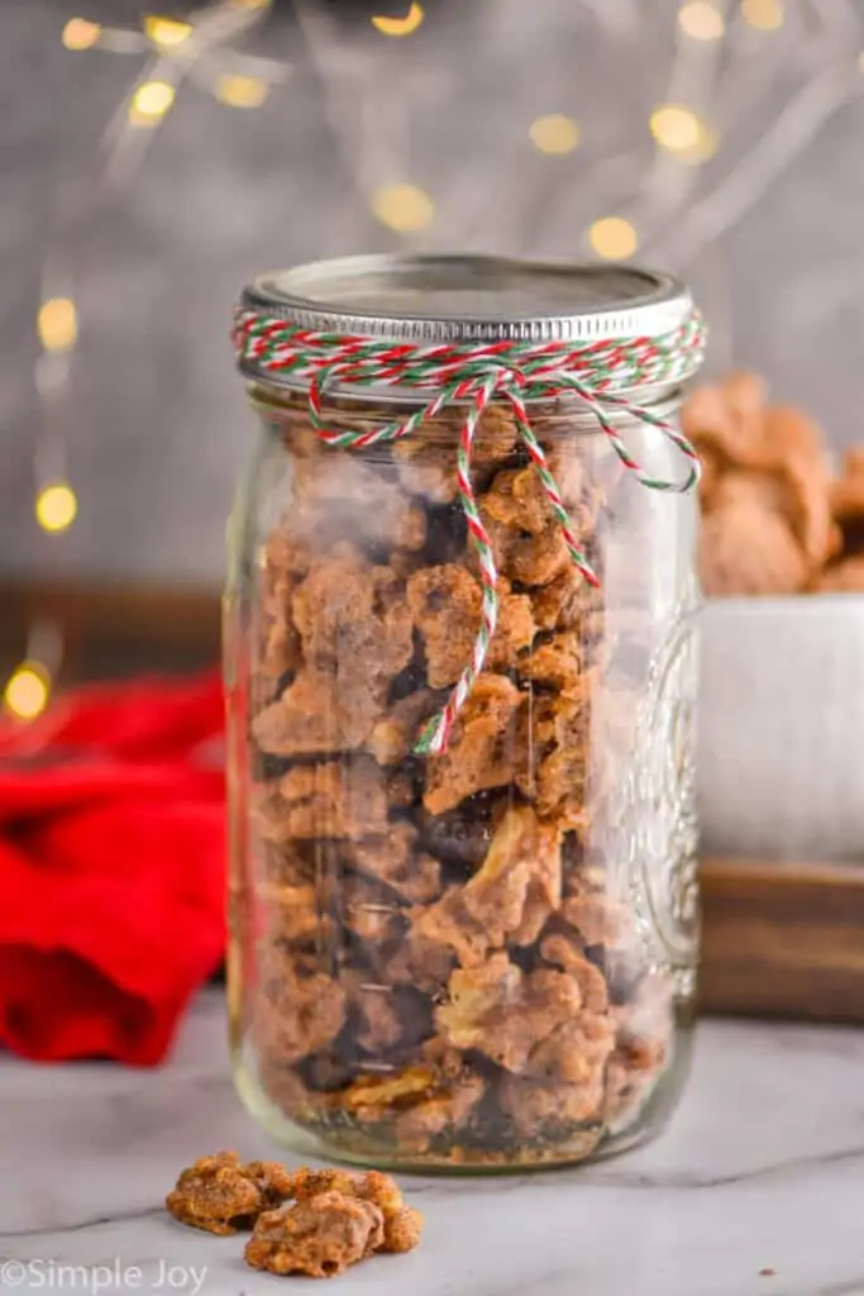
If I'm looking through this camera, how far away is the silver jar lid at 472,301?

Approx. 603 mm.

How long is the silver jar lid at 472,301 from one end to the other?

Approx. 87 mm.

